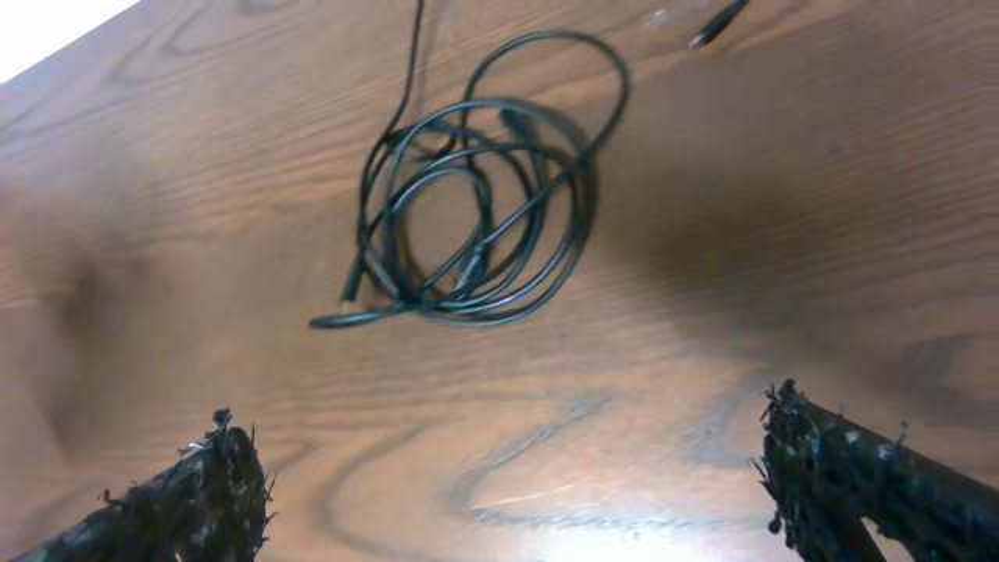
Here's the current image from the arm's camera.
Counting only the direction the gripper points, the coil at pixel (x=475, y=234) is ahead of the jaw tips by 23.8 cm.
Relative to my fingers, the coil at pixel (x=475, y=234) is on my left.
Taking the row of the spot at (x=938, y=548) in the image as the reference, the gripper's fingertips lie above it.
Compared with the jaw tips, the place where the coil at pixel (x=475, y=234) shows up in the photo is higher.
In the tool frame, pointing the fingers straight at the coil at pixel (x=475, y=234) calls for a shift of 1.4 cm to the left and 3.9 cm down.
